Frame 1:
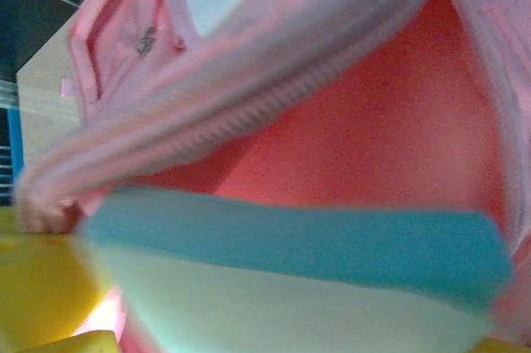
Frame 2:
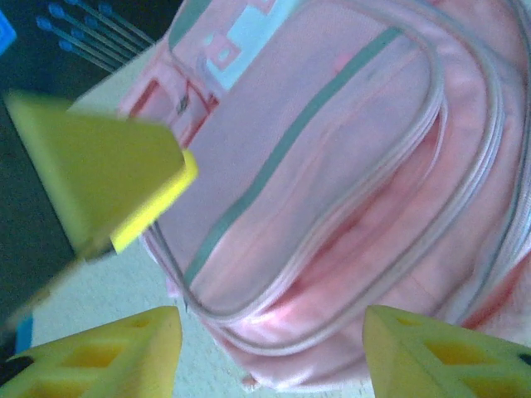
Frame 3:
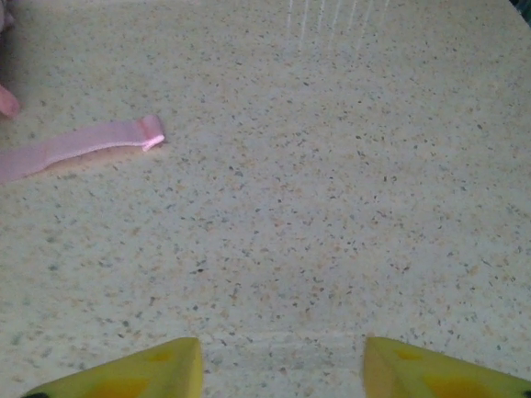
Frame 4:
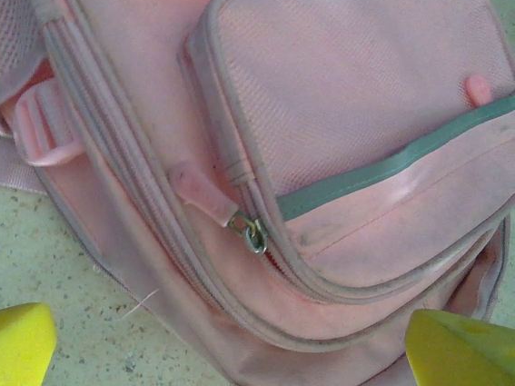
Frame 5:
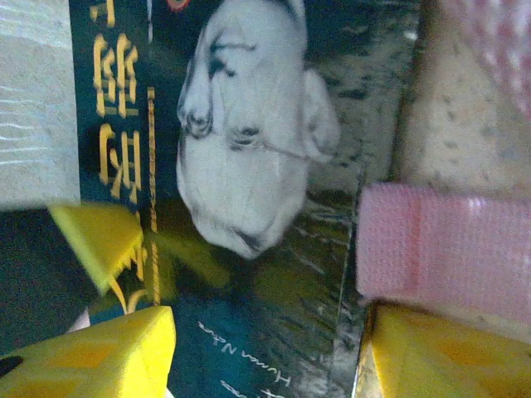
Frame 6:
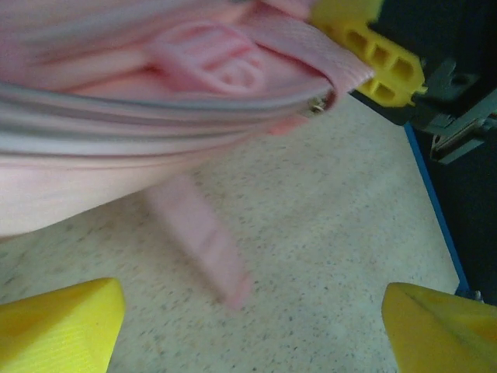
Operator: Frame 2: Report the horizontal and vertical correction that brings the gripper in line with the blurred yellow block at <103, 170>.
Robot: Left 4.1 cm, then up 4.5 cm
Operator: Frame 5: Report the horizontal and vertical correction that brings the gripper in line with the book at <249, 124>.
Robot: Left 0.7 cm, then up 5.0 cm
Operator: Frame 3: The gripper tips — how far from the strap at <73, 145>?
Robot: About 19.9 cm
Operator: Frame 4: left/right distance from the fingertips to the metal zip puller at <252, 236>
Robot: Right 0.8 cm
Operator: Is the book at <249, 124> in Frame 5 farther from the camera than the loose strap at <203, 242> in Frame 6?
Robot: No
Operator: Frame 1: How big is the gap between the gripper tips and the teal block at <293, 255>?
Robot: About 3.9 cm
